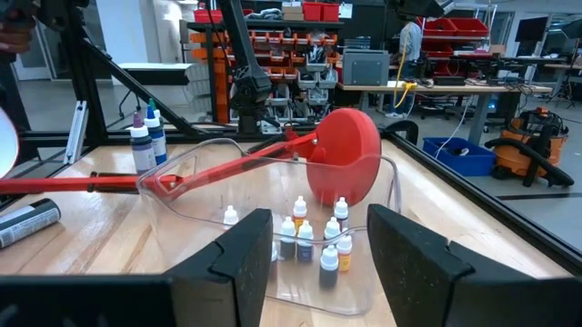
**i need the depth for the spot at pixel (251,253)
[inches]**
From the viewpoint of this photo, the spot at pixel (251,253) is 2.7 inches away.

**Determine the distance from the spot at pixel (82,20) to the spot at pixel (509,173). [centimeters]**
The real-world distance between the spot at pixel (82,20) and the spot at pixel (509,173) is approximately 325.1 centimeters.

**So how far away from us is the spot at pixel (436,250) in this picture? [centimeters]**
The spot at pixel (436,250) is at a depth of 6.8 centimeters.

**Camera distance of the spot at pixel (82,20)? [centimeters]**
Measured from the camera, the spot at pixel (82,20) is 62.0 centimeters away.

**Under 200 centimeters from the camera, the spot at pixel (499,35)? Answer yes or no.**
no

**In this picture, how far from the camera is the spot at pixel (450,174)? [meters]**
The range from the camera to the spot at pixel (450,174) is 0.536 meters.

